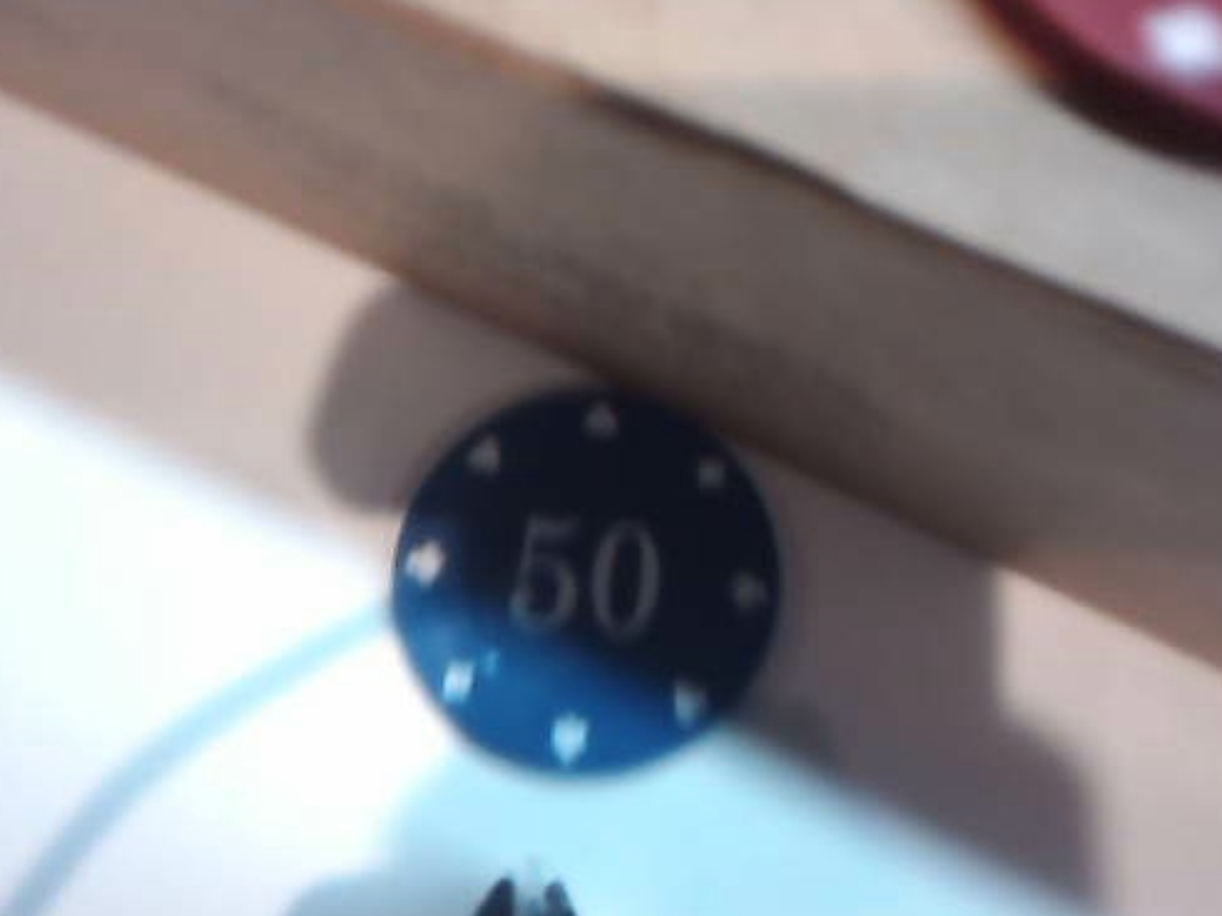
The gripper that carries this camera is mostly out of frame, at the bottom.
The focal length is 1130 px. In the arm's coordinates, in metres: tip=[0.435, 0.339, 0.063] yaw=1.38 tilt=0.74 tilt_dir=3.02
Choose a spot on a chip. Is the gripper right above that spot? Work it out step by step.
Chip: at (588, 561)
Where the gripper would land: (558, 850)
Gap right in the picture ≈ 0.003 m
Gap up in the picture ≈ 0.029 m
Picture right, in the arm's axes = (cos(yaw), sin(yaw)) = (cos(1.38), sin(1.38)) = (0.190, 0.982)
Picture up, in the arm's axes = (-sin(yaw), cos(yaw)) = (-0.982, 0.190)
Move = gap right × picture right + gap up × picture up = 0.003 × (0.190, 0.982) + 0.029 × (-0.982, 0.190) = (-0.028, 0.008) m
Target = tip + move = (0.435, 0.339) + (-0.028, 0.008) = (0.407, 0.347) m
Length of the move = √((-0.028)² + 0.008²) = 0.029 m
Lined up (within 0.02 m)? 0.029 ≥ 0.02, so no
